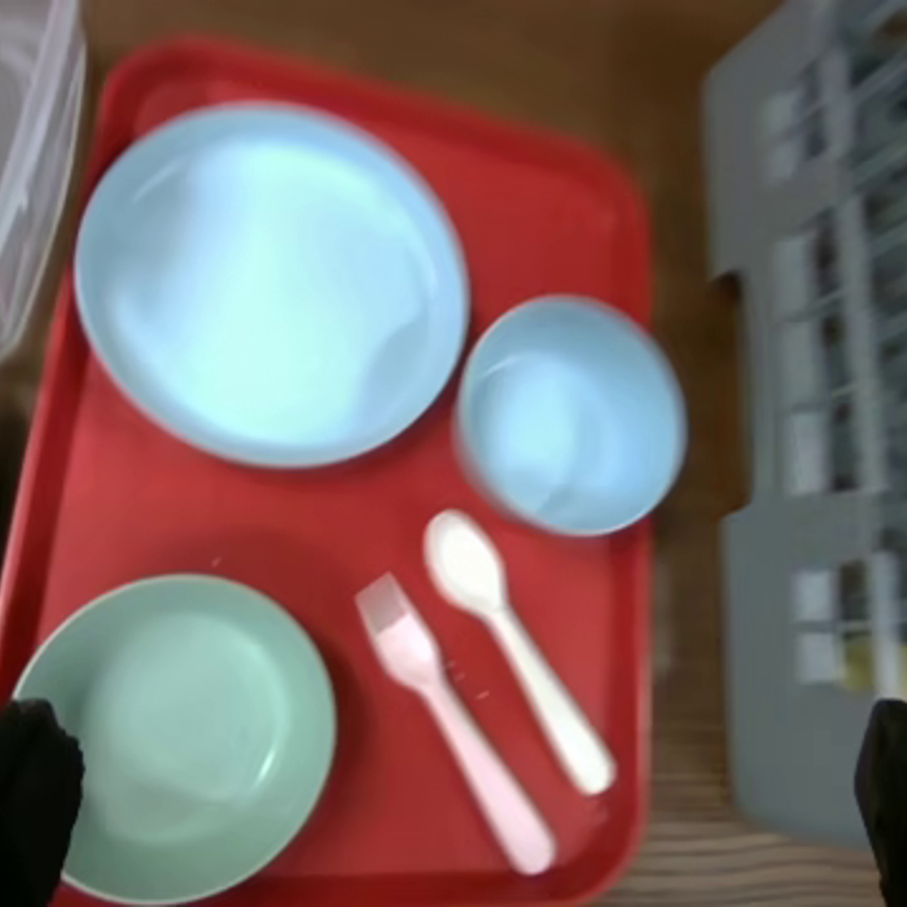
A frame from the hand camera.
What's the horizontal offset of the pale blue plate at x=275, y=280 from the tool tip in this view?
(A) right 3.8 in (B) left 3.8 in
B
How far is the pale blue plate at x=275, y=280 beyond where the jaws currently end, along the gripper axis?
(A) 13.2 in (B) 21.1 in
A
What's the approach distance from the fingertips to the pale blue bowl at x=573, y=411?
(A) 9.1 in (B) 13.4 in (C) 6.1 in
B
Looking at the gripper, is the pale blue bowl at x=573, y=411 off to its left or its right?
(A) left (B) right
B
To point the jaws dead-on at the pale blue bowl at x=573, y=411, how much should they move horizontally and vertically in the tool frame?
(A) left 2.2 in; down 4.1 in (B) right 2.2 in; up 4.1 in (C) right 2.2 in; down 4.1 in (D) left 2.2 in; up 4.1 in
C
